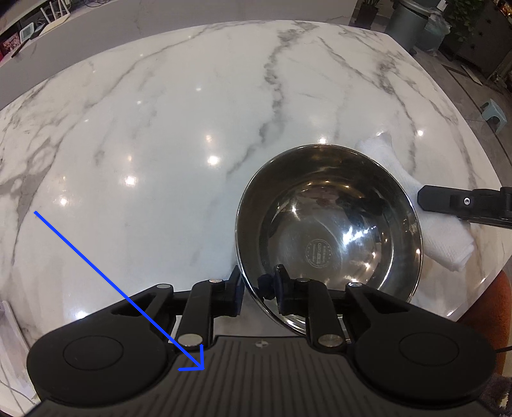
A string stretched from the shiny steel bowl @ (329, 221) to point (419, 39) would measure 2.12 metres.
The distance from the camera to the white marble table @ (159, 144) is 0.22 metres.
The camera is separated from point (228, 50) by 0.29 metres.
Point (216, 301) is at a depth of 0.09 metres.
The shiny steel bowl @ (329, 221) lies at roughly 0.17 metres from the camera.
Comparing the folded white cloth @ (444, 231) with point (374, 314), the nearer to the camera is point (374, 314).
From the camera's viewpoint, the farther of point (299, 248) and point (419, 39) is point (419, 39).
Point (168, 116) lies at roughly 0.24 metres from the camera.
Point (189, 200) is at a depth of 0.20 metres.
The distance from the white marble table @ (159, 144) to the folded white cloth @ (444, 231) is 0.27 metres.
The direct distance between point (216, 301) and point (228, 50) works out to 0.34 metres.
